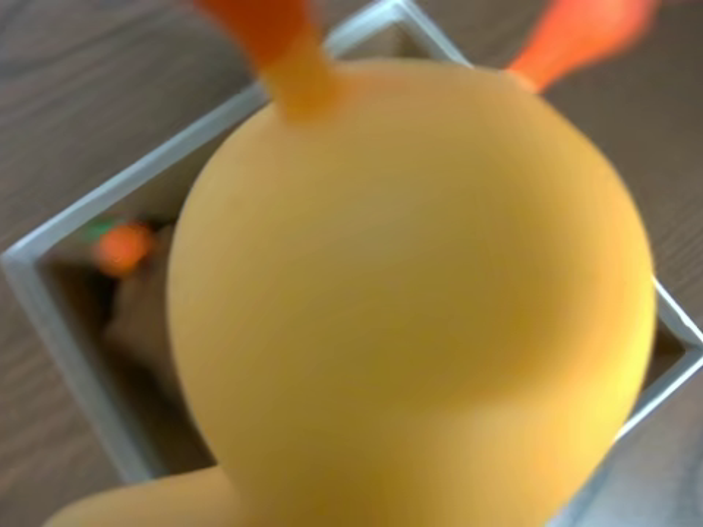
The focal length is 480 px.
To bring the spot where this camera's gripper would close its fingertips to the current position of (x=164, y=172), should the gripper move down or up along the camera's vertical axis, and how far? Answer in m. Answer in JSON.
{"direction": "up", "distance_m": 0.070}

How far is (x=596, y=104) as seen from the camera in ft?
0.938

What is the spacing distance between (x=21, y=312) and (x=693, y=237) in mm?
394

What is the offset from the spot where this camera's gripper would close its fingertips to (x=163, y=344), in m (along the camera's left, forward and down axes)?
(0.080, 0.099, -0.002)

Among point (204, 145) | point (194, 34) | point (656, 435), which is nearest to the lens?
point (204, 145)

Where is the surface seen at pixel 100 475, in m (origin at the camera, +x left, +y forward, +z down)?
(0.135, 0.264, 0.114)

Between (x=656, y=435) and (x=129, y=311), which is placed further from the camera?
(x=656, y=435)

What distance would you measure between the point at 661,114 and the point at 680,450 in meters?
0.198

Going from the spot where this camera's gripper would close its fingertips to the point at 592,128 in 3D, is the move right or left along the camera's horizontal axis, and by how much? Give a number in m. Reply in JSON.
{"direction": "right", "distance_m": 0.143}

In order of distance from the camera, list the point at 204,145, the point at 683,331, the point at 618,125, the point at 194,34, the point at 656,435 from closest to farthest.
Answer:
the point at 683,331
the point at 204,145
the point at 656,435
the point at 618,125
the point at 194,34

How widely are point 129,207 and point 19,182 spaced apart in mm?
159

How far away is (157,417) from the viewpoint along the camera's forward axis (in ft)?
0.612

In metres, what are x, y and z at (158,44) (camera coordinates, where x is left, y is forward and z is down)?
(0.125, 0.317, -0.142)

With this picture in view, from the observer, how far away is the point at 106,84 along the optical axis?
12.33 inches

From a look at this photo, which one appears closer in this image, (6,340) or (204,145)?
(204,145)

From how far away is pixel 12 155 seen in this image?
307mm

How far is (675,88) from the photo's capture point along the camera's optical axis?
28.4 cm

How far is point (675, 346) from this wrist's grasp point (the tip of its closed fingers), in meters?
0.135

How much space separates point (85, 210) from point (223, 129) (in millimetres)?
61

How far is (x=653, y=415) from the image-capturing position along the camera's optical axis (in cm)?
24.7

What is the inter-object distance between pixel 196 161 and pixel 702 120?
0.295 meters

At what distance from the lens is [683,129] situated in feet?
0.912

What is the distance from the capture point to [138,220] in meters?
0.204

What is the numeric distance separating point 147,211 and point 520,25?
25.6 cm

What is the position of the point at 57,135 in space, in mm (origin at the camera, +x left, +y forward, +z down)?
(183, 308, -80)

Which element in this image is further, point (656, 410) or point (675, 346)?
point (656, 410)

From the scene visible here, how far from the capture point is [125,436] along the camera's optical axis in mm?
166
